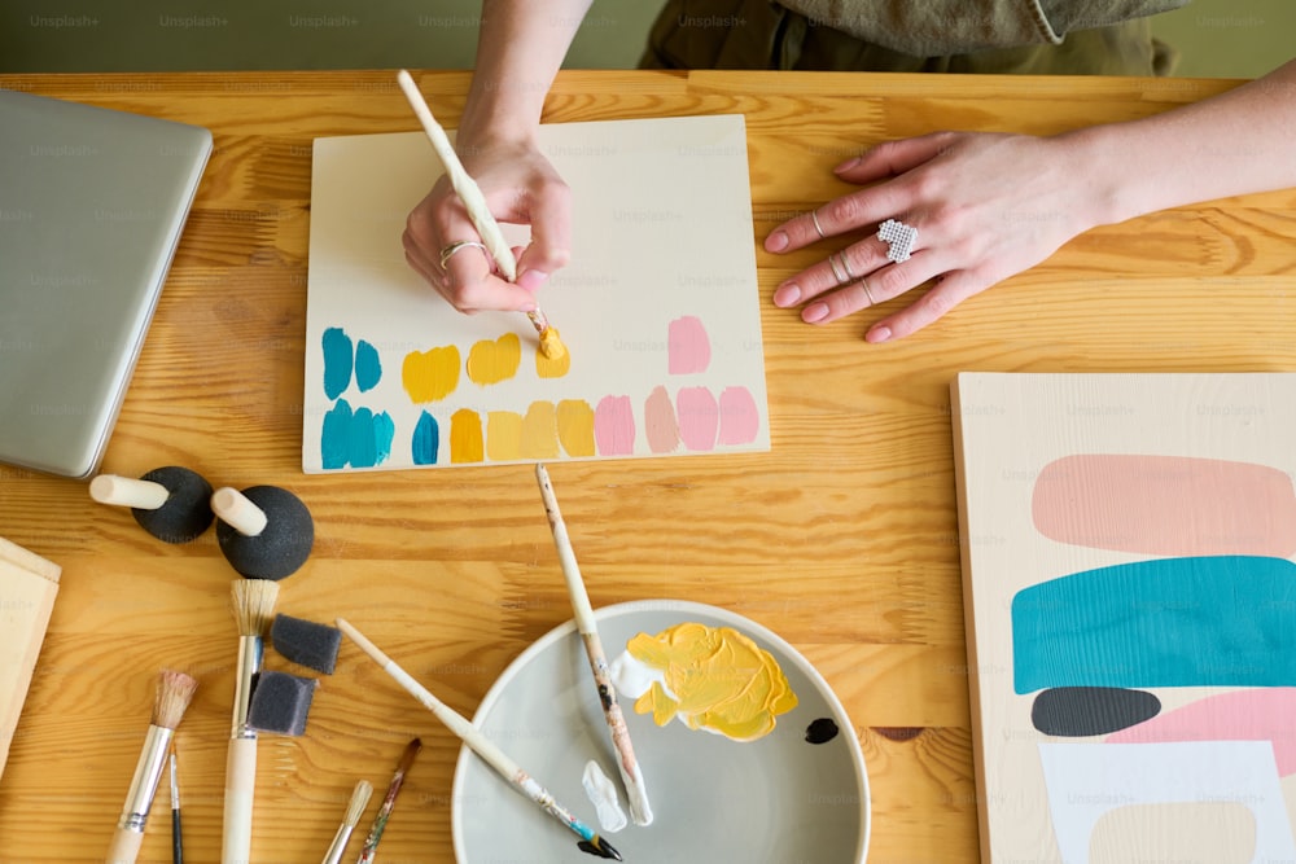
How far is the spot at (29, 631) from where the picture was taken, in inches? 29in
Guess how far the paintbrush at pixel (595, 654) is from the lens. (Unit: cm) 72cm
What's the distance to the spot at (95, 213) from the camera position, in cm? 80cm
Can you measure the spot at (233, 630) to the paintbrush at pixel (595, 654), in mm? 240mm
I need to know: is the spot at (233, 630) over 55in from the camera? no
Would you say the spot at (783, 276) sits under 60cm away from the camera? no
